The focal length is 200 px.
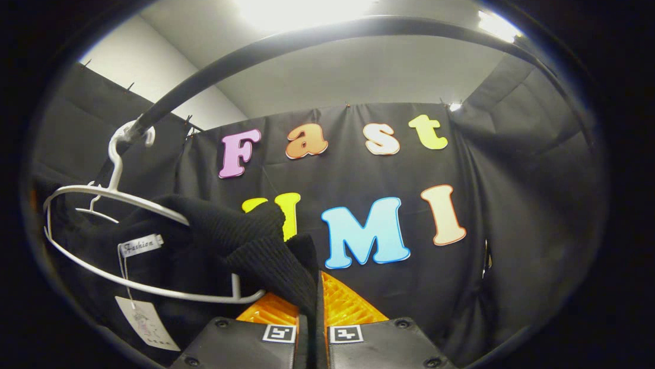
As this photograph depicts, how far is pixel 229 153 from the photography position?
102.8 cm

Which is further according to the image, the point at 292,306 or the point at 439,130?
the point at 439,130

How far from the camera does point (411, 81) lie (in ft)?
6.79

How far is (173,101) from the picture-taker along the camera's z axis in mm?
100

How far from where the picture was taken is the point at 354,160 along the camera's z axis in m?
0.90

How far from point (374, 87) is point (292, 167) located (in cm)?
214.1

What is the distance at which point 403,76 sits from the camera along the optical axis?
6.607ft

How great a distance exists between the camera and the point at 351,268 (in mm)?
674

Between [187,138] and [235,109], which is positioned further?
[235,109]

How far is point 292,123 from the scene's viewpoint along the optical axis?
1081mm

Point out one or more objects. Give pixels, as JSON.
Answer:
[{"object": "white hanger", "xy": [114, 271]}, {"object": "black rail", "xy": [288, 38]}]

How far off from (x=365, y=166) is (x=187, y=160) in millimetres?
1128

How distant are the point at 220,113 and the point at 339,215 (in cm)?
250.6

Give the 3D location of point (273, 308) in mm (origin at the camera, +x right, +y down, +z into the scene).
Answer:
(-28, 76, 80)

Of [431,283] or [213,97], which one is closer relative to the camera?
[431,283]

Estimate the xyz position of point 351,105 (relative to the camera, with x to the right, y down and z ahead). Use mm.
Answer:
(159, -566, 1103)

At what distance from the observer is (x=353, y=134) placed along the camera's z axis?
0.98 metres

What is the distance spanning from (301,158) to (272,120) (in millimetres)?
416
